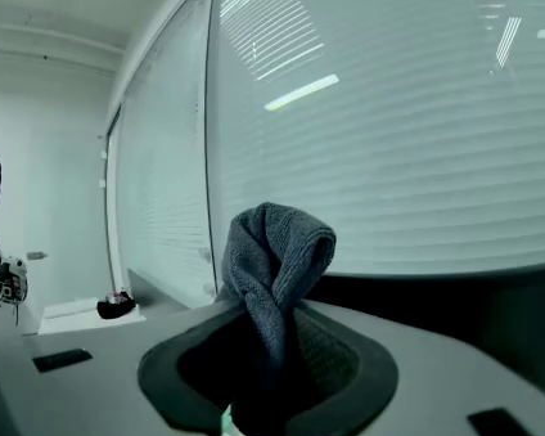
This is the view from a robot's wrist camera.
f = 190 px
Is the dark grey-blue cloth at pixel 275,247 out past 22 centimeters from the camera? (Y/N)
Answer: N
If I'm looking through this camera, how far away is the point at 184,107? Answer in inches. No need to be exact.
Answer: Approx. 23 inches
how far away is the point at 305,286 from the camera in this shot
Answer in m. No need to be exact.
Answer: Approx. 0.09 meters
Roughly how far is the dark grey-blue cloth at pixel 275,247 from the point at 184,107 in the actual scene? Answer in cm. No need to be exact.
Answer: Approx. 69 centimeters
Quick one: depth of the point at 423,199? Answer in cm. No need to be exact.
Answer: Approx. 22 centimeters
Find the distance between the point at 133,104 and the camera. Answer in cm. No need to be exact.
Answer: Approx. 105 centimeters
